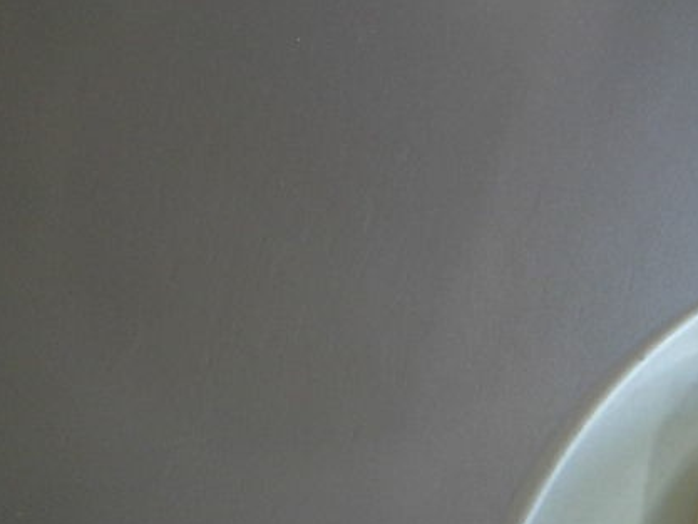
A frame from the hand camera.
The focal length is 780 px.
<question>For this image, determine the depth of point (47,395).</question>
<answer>31 centimeters</answer>
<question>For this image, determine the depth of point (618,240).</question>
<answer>38 centimeters</answer>
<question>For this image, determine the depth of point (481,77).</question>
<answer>35 centimeters</answer>
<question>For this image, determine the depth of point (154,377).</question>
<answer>32 centimeters</answer>
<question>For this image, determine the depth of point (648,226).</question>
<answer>38 centimeters</answer>
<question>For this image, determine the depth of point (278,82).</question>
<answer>33 centimeters</answer>
